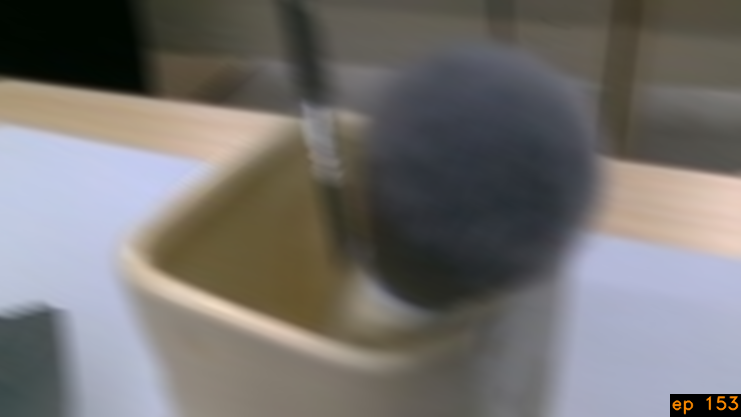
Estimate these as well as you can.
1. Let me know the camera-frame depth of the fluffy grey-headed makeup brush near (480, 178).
8.7cm
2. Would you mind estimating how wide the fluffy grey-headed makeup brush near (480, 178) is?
2.9cm
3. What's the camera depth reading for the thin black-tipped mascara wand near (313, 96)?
18.7cm
